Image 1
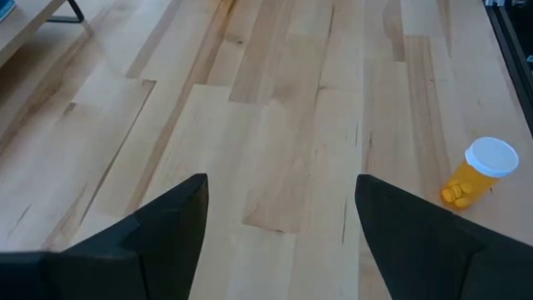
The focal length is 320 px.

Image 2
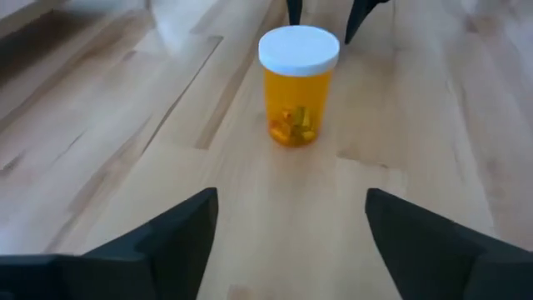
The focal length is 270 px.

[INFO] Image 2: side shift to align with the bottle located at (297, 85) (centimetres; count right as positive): 0.5
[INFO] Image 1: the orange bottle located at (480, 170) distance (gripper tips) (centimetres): 15.7
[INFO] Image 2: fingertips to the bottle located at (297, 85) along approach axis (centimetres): 5.5
